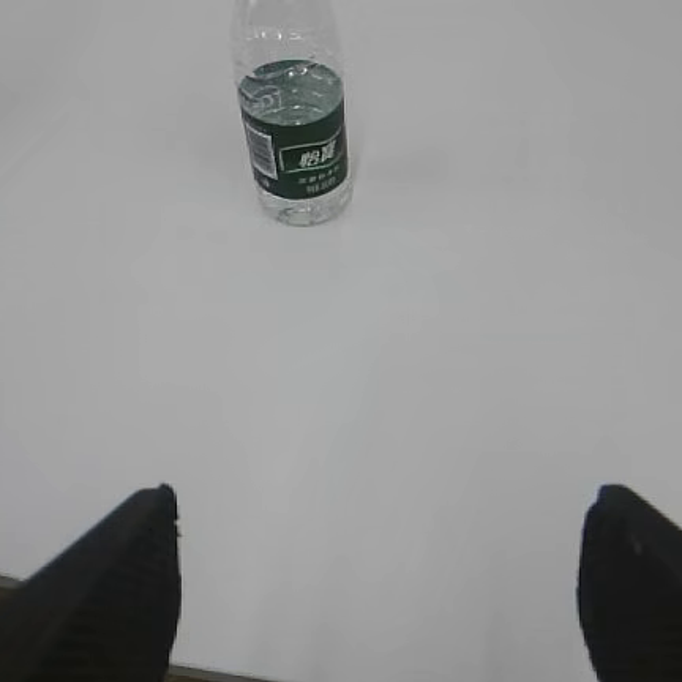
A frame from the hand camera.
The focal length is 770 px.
**Fingertips to the bottle, what's the distance?**
0.338 meters

